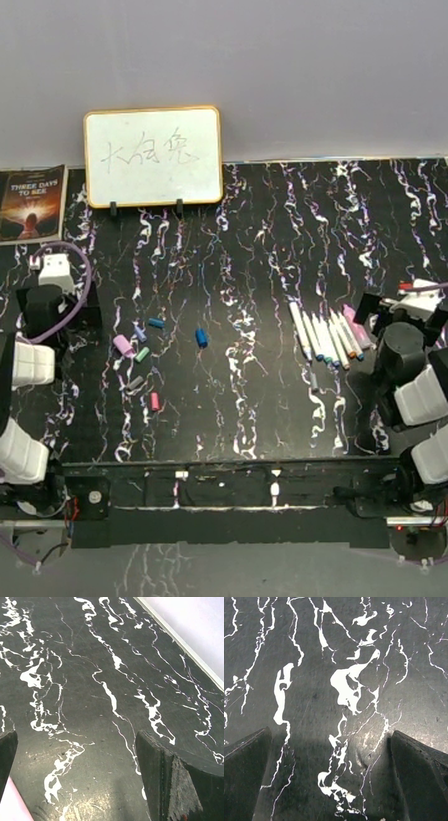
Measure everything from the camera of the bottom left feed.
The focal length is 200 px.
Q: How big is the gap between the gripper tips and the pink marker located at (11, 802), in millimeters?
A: 90 millimeters
